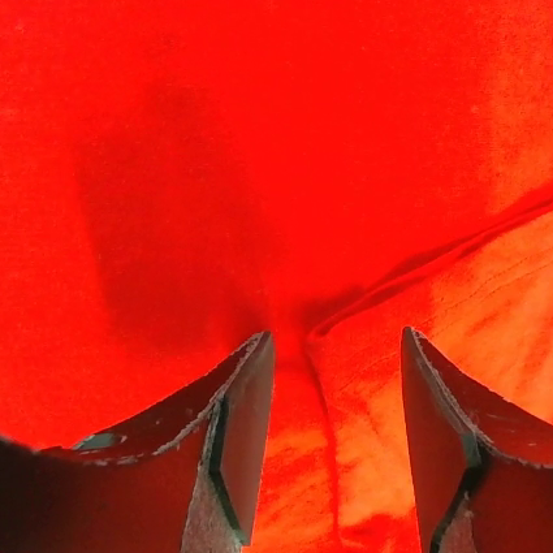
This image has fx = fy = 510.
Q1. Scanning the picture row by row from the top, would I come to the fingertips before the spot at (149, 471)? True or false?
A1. true

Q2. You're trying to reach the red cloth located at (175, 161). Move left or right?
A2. left

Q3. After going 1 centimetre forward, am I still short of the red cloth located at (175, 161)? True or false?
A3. true

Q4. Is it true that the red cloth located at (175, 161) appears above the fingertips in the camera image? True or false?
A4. true

